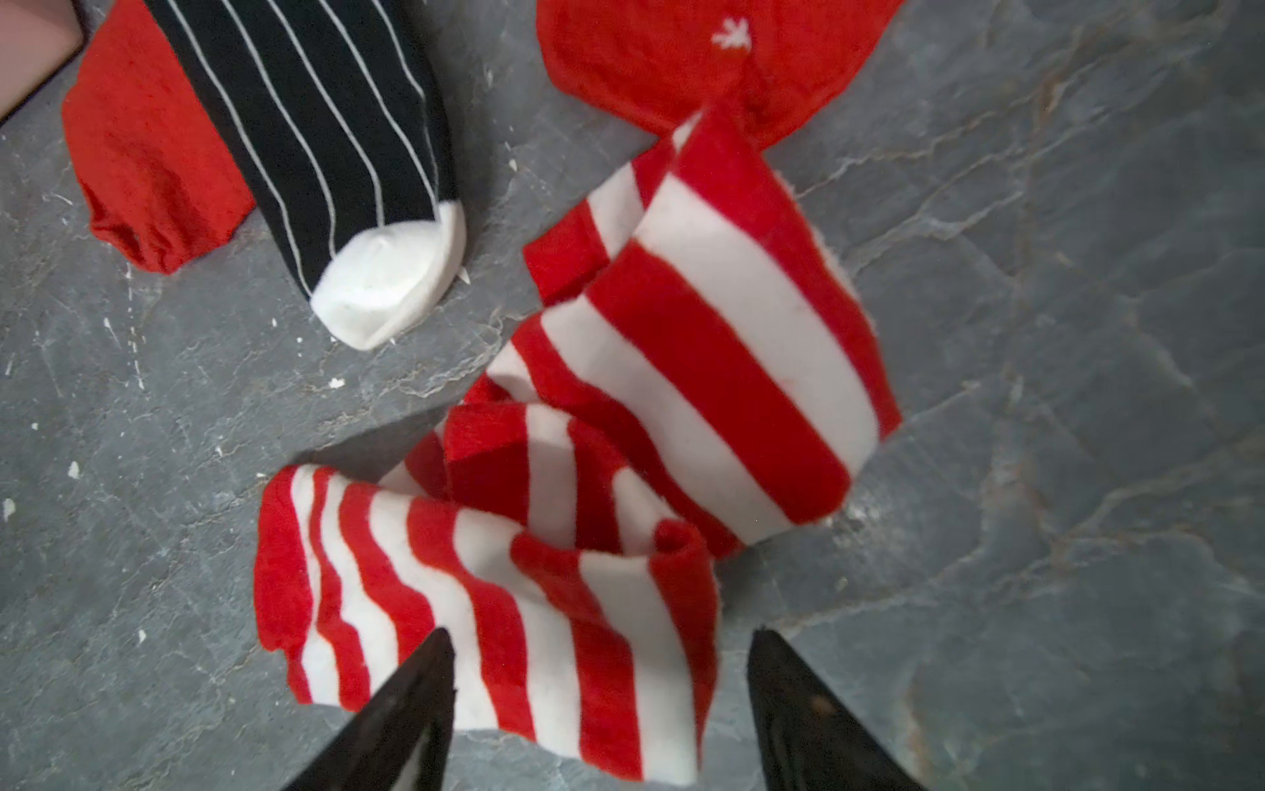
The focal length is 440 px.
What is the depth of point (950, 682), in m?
0.12
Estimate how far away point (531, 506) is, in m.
0.11
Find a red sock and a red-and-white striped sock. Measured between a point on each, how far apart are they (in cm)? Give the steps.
Red sock: pixel (652, 58), depth ≈ 11.0 cm
Red-and-white striped sock: pixel (674, 418), depth ≈ 9.4 cm
Difference in the image plane ≈ 8.2 cm
Depth difference = 11.0 − 9.4 = 1.6 cm
Total distance = √(difference in the image plane² + depth difference²) = √(8.2² + 1.6²) = 8.4 cm
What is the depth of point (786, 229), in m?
0.08
